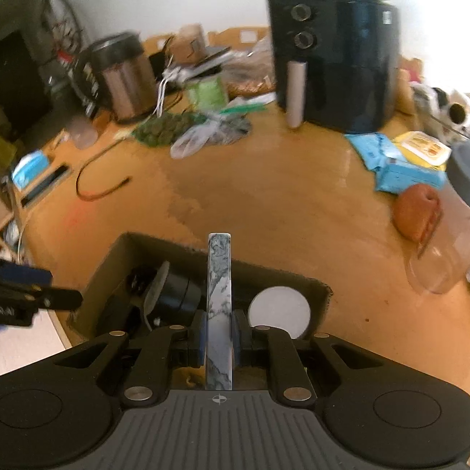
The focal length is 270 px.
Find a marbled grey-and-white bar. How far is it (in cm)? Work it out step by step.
Location: (219, 297)
Endpoints: (207, 311), (231, 311)
Span in the image = 231 - 207 = 24 px
Real span ≈ 1.2 cm
Distance from the camera = focal length * real span / span in the image = 270 * 1.2 / 24 = 13.5 cm
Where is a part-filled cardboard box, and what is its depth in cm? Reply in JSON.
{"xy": [132, 250], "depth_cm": 31.4}
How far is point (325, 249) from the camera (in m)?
0.32
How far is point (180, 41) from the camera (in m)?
0.42
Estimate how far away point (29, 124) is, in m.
2.90
